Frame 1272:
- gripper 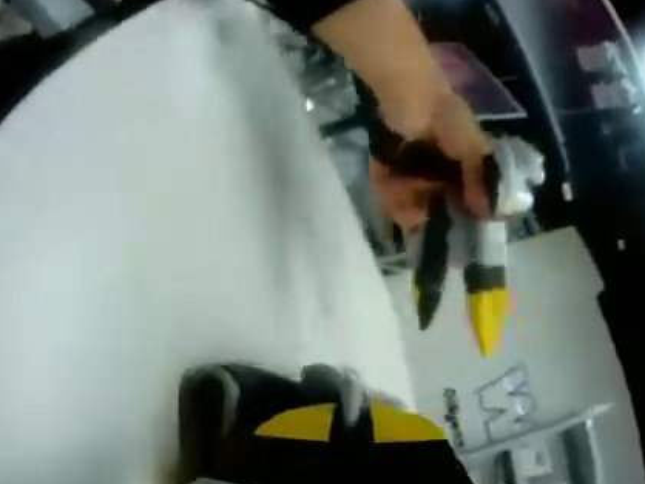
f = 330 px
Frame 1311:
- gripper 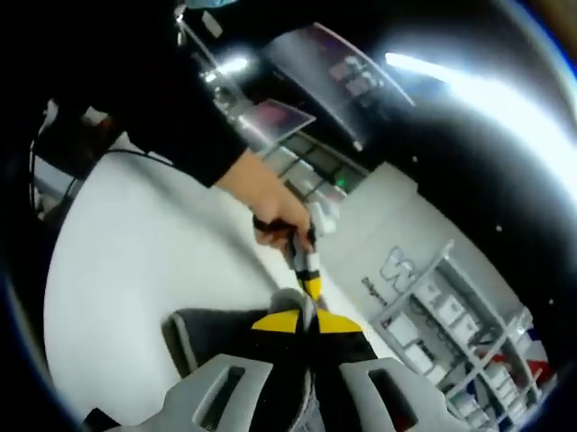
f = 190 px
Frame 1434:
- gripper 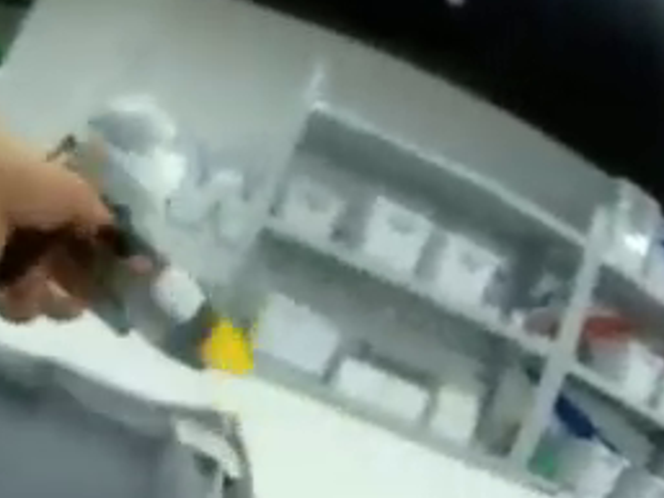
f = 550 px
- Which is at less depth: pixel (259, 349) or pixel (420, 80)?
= pixel (259, 349)
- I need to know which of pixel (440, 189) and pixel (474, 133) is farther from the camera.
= pixel (474, 133)
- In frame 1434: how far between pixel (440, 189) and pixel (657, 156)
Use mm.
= 1561
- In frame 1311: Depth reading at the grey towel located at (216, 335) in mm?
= 139
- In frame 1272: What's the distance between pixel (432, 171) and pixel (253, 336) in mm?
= 192
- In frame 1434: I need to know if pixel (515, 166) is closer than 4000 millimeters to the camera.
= yes
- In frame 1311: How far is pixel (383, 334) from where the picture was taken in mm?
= 1736
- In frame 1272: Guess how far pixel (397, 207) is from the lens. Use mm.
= 280
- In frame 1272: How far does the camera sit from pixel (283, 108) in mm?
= 365
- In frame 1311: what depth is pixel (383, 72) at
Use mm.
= 528
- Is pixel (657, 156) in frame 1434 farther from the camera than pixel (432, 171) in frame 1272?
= yes
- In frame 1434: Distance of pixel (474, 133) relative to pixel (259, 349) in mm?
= 1808
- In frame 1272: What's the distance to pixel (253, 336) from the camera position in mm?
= 167
